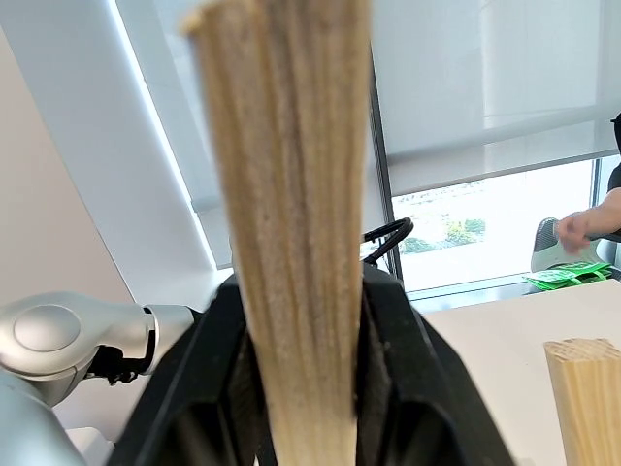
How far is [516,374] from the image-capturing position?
0.44 meters

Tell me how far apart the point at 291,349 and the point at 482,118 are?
5.195 ft

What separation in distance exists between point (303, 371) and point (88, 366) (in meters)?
0.31

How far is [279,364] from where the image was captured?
0.06m

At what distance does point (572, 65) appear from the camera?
1229 mm

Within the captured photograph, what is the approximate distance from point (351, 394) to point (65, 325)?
11.84 inches

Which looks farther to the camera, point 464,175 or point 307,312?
point 464,175

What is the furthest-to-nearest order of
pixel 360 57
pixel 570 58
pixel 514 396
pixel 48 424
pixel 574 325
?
pixel 570 58 > pixel 574 325 > pixel 514 396 > pixel 48 424 > pixel 360 57

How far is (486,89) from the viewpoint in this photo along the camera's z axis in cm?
126.4

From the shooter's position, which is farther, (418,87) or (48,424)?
(418,87)

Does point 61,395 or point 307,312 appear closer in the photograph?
point 307,312

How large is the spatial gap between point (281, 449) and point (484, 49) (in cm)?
160.1

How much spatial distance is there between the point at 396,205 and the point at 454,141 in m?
0.38

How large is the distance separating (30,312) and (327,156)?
0.33m

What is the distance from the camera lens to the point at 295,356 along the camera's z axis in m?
0.06

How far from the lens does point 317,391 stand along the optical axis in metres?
0.07

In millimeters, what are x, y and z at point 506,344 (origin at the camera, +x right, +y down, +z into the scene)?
(331, 159, 496)

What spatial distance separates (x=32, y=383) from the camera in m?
0.25

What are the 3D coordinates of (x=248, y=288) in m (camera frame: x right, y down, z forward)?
(-0.012, 0.008, 0.057)

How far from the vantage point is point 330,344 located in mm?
63

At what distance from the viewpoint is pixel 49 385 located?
0.26m

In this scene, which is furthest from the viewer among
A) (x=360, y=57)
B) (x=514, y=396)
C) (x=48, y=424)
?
(x=514, y=396)

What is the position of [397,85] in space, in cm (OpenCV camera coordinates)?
(37.1, -69.6, 125.3)
